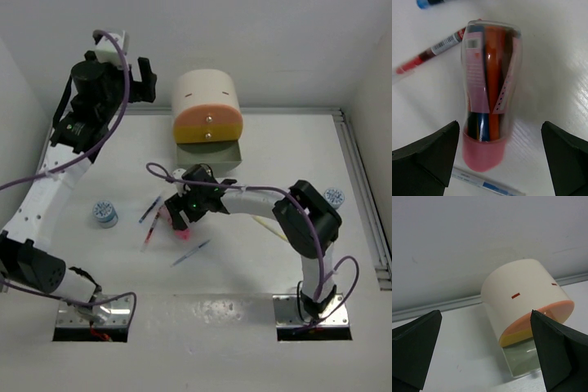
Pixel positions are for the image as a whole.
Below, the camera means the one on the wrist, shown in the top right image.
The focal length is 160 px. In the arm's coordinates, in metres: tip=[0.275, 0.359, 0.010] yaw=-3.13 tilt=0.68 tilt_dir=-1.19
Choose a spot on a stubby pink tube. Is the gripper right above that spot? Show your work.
Stubby pink tube: at (487, 95)
Spot straight below the gripper: (500, 125)
Offset right in the image ≈ -0.003 m
Offset up in the image ≈ 0.032 m
Image right, in the arm's axes = (cos(yaw), sin(yaw)) = (cos(-3.13), sin(-3.13)) = (-1.000, -0.012)
Image up, in the arm's axes = (-sin(yaw), cos(yaw)) = (0.012, -1.000)
Move = offset right · image right + offset up · image up = -0.003 · (-1.000, -0.012) + 0.032 · (0.012, -1.000) = (0.003, -0.032) m
New position = tip + move = (0.275, 0.359) + (0.003, -0.032) = (0.278, 0.327) m
Distance to move = √(0.003² + (-0.032)²) = 0.032 m
Lined up (within 0.02 m)? 0.032 ≥ 0.02, so no
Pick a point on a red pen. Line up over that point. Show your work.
Red pen: at (429, 52)
Spot straight below the gripper: (500, 125)
Offset right in the image ≈ -0.083 m
Offset up in the image ≈ 0.068 m
Image right, in the arm's axes = (cos(yaw), sin(yaw)) = (cos(-3.13), sin(-3.13)) = (-1.000, -0.012)
Image up, in the arm's axes = (-sin(yaw), cos(yaw)) = (0.012, -1.000)
Move = offset right · image right + offset up · image up = -0.083 · (-1.000, -0.012) + 0.068 · (0.012, -1.000) = (0.084, -0.067) m
New position = tip + move = (0.275, 0.359) + (0.084, -0.067) = (0.359, 0.292) m
Distance to move = √(0.084² + (-0.067)²) = 0.107 m
Lined up already (within 0.02 m)? 0.107 ≥ 0.02, so no
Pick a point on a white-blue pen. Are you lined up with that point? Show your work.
White-blue pen: at (487, 184)
Spot straight below the gripper: (500, 125)
Offset right in the image ≈ -0.024 m
Offset up in the image ≈ -0.089 m
Image right, in the arm's axes = (cos(yaw), sin(yaw)) = (cos(-3.13), sin(-3.13)) = (-1.000, -0.012)
Image up, in the arm's axes = (-sin(yaw), cos(yaw)) = (0.012, -1.000)
Move = offset right · image right + offset up · image up = -0.024 · (-1.000, -0.012) + (-0.089) · (0.012, -1.000) = (0.023, 0.089) m
New position = tip + move = (0.275, 0.359) + (0.023, 0.089) = (0.298, 0.448) m
Distance to move = √(0.023² + 0.089²) = 0.092 m
Lined up (within 0.02 m)? 0.092 ≥ 0.02, so no
